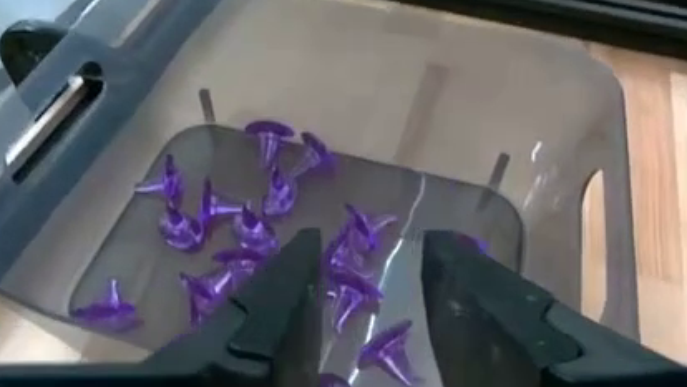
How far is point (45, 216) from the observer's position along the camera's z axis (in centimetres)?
18.4

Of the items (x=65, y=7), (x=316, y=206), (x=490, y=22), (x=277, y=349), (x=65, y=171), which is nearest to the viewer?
(x=277, y=349)

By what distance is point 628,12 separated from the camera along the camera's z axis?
300mm

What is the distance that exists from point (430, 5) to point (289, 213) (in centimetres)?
17.6

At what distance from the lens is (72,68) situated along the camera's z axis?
197mm

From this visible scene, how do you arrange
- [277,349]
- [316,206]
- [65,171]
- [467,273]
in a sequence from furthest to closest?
[316,206] → [65,171] → [467,273] → [277,349]

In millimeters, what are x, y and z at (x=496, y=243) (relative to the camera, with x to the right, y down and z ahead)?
(65, 21, 234)

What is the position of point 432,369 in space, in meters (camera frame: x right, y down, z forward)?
(0.033, 0.065, 0.204)

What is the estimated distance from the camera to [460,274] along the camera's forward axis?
0.280 feet

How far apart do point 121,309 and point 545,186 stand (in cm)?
17.8

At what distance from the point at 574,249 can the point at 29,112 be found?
19.2 cm

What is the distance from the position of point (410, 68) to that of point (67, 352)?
0.183 meters

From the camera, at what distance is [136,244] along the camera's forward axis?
0.755ft

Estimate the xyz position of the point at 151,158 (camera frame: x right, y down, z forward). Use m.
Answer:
(-0.093, -0.017, 0.256)

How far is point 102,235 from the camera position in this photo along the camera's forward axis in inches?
9.18

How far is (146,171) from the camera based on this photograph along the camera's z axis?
0.251m

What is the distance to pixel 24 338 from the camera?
8.25 inches

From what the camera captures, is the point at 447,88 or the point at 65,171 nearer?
the point at 65,171

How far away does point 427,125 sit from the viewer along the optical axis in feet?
0.840

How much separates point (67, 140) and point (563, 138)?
18.8 centimetres

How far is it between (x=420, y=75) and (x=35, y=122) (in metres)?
0.157

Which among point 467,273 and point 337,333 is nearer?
point 467,273
